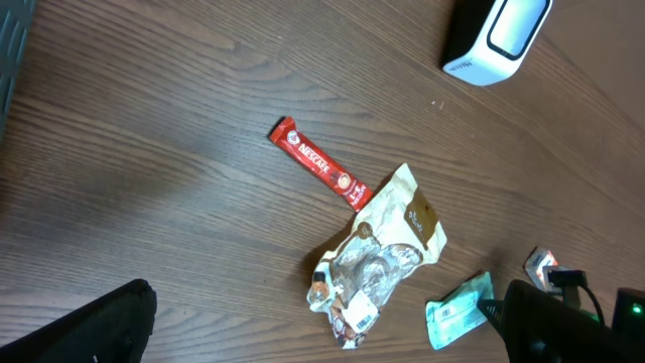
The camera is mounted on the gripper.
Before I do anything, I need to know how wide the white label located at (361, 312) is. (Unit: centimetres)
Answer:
Roughly 3.9 centimetres
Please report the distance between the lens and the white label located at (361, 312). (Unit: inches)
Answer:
Roughly 16.4 inches
